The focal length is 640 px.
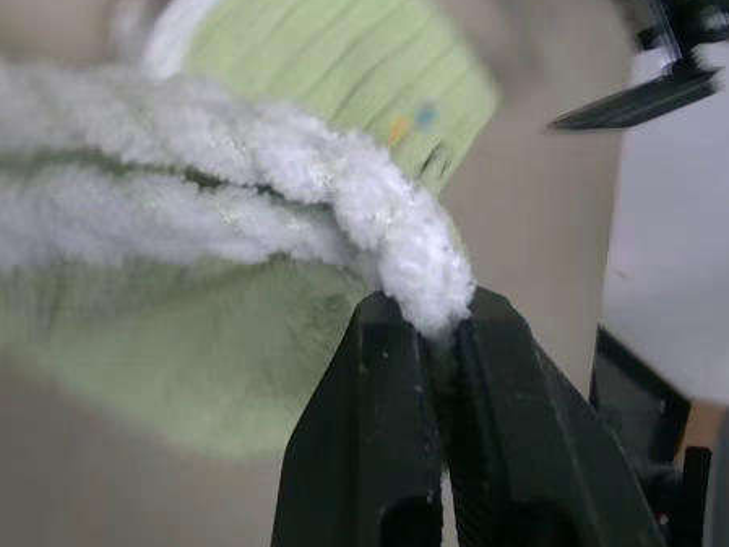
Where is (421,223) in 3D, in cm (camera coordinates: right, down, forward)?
(0.7, -0.6, 8.0)

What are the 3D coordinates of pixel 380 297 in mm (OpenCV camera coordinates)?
(2, 3, 79)

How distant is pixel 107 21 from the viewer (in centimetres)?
20.3

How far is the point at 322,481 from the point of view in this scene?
63 millimetres

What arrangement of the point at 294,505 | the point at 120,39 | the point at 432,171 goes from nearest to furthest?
the point at 294,505 → the point at 120,39 → the point at 432,171

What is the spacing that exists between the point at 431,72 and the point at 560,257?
0.378 feet

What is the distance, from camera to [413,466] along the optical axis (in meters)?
0.061

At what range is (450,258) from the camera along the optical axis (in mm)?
80

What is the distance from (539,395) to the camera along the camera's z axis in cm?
6.9

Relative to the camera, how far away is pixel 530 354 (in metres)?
0.074

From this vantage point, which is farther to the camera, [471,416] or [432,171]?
[432,171]

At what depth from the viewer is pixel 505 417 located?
0.217ft

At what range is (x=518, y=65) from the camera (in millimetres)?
339

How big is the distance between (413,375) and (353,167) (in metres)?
0.027

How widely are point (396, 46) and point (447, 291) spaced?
0.740ft

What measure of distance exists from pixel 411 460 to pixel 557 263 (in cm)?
27.9

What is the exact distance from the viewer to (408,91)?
0.280 metres

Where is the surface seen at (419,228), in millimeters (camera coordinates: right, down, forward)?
(7, -6, 80)

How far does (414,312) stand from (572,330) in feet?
0.865

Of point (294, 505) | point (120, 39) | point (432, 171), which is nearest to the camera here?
point (294, 505)

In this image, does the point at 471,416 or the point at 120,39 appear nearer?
the point at 471,416

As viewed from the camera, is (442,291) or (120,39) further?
(120,39)

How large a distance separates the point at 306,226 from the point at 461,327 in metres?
0.025
